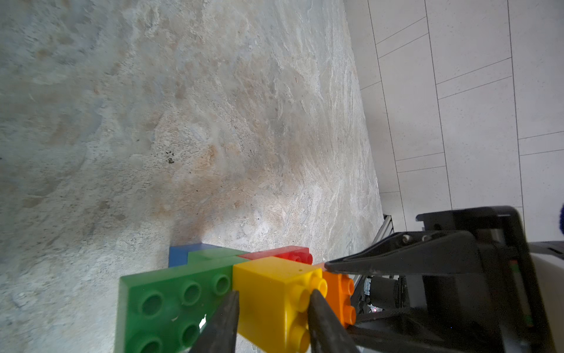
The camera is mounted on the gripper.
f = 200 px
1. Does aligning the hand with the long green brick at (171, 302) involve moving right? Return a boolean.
False
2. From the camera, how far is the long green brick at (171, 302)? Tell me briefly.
Its depth is about 8.1 cm.
